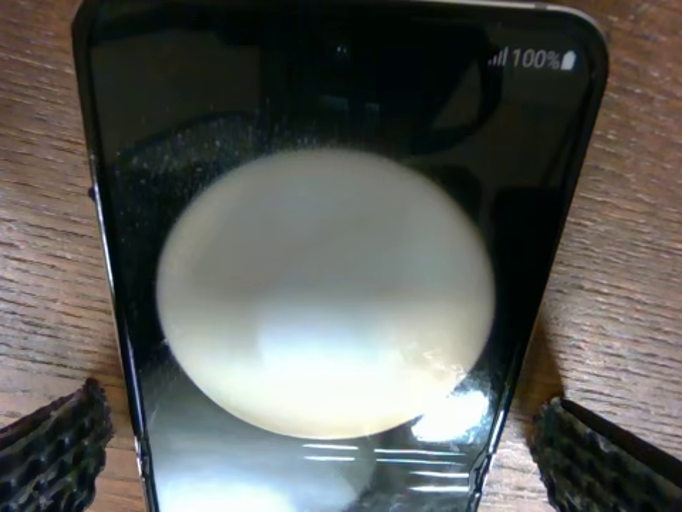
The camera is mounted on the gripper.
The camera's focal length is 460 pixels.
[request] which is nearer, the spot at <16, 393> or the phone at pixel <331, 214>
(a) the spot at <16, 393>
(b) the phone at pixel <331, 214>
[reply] (b) the phone at pixel <331, 214>
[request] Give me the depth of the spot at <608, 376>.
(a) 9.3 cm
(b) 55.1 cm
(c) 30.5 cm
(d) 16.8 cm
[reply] (a) 9.3 cm
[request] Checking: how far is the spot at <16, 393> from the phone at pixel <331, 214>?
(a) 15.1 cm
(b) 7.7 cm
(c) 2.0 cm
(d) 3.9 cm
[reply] (b) 7.7 cm
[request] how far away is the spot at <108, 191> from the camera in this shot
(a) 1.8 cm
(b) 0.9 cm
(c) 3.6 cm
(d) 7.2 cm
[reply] (d) 7.2 cm
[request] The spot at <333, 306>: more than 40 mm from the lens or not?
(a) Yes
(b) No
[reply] (a) Yes
